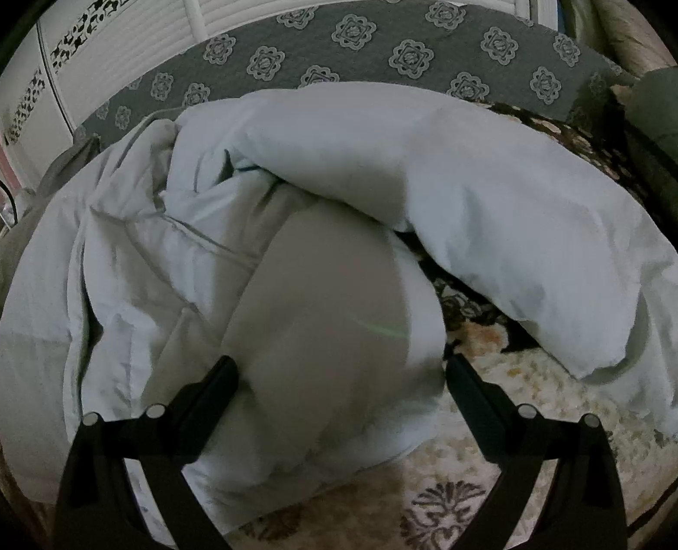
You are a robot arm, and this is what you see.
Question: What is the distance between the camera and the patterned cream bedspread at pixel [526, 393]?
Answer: approximately 4.6 in

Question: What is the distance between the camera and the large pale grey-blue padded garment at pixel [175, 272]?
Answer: approximately 6.2 in

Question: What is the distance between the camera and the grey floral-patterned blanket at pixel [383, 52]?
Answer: approximately 14.6 in

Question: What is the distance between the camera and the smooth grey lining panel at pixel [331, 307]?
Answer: approximately 4.6 in

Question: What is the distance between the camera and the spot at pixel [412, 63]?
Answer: approximately 14.7 in

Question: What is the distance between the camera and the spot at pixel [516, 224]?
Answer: approximately 4.0 in

